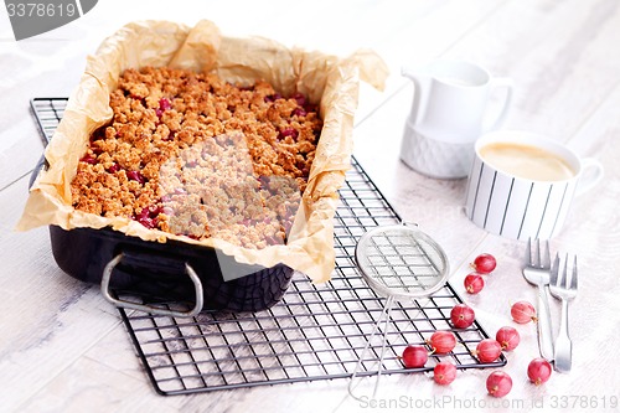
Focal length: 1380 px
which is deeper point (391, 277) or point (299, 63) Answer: Point (299, 63) is more distant.
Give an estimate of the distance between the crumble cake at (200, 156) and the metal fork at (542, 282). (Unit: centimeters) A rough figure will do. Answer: About 31 centimetres.
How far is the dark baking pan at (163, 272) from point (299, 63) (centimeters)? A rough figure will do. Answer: About 32 centimetres, straight-line.
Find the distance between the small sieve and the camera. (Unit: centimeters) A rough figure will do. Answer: I'd say 109 centimetres.
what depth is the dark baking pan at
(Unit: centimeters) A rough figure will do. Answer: Around 104 centimetres.
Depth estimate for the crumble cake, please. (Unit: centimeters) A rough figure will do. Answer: It's roughly 117 centimetres from the lens.
